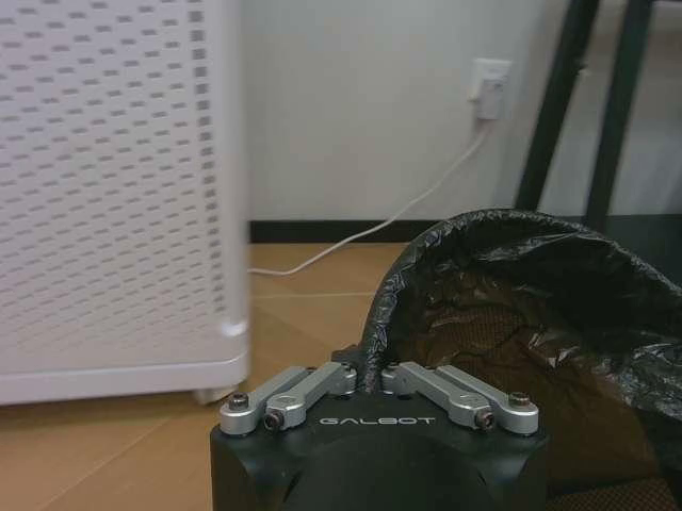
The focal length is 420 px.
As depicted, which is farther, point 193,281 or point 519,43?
point 519,43

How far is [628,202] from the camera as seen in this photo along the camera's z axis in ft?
3.71

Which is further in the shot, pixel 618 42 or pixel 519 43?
pixel 519 43

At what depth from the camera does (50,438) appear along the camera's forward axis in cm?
50.1

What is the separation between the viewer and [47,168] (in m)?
0.36

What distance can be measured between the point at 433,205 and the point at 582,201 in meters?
0.41

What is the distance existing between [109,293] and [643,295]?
450 millimetres

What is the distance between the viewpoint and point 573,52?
0.77m

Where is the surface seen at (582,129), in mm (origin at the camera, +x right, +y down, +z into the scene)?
(576, -319, 1006)

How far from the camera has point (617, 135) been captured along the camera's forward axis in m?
0.69

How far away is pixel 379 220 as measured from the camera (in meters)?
1.03

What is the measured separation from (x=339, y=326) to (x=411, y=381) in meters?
0.58

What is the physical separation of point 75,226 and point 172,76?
0.543 feet

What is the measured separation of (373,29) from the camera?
828mm

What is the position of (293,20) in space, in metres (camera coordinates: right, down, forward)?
(-0.096, -0.461, 0.798)

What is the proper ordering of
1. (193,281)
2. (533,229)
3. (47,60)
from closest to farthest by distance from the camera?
(533,229) → (47,60) → (193,281)

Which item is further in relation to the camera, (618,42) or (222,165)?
(618,42)

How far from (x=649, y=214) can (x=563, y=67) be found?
2.029 feet

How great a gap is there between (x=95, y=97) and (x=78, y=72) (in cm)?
2.0

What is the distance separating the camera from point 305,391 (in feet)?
0.53

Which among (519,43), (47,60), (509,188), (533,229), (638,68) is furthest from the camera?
(509,188)

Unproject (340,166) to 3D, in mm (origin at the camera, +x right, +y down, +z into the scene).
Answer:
(-7, -214, 951)

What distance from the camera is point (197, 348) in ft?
1.56
